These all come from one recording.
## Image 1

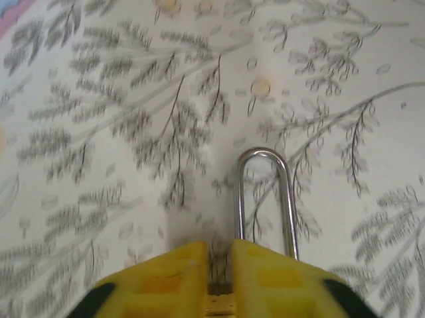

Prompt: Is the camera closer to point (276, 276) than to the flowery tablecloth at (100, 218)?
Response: Yes

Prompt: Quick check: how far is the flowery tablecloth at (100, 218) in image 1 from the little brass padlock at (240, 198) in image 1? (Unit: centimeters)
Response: I get 6.0 centimeters.

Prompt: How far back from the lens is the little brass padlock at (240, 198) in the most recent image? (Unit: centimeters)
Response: Its depth is about 10.7 centimeters.

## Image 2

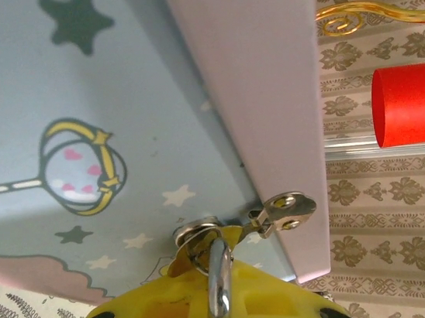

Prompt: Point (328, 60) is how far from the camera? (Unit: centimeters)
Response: It's about 56.1 centimeters away.

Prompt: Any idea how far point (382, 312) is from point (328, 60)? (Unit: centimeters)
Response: It's about 50.2 centimeters.

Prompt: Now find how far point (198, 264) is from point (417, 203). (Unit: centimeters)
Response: Somewhere around 74.8 centimeters.

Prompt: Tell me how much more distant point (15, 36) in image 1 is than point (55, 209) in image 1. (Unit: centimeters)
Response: Close to 2.3 centimeters.

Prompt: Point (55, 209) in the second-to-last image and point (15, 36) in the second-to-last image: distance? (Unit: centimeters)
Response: Approximately 9.6 centimeters.

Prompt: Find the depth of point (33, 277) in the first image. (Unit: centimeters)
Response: Around 10.5 centimeters.

